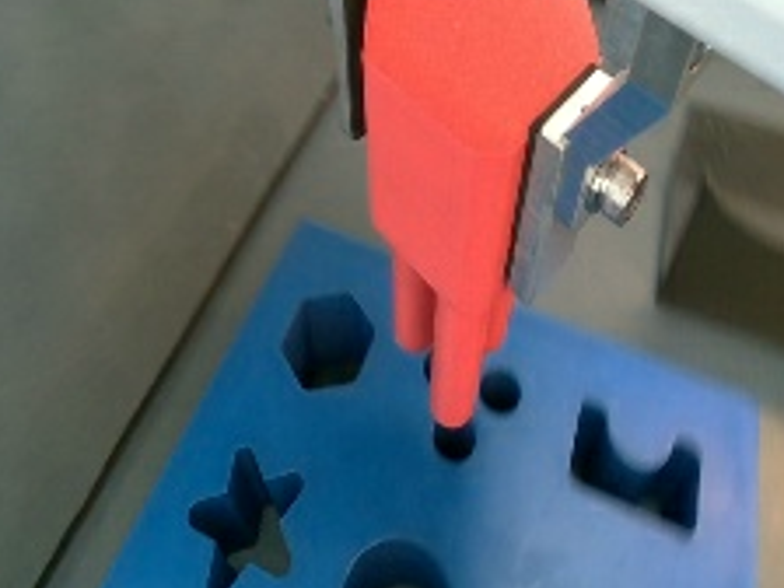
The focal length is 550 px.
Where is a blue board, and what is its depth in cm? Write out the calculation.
Position in the image: (589, 540)
Opposite edges: (162, 481), (754, 481)
Span in the image = 754 - 162 = 592 px
Actual span: about 24.5 cm
Distance from the camera = focal length * actual span / span in the image = 550 * 24.5 / 592 = 22.8 cm
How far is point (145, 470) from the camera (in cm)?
28.4
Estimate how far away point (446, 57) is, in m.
0.125
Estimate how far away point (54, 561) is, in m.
0.263
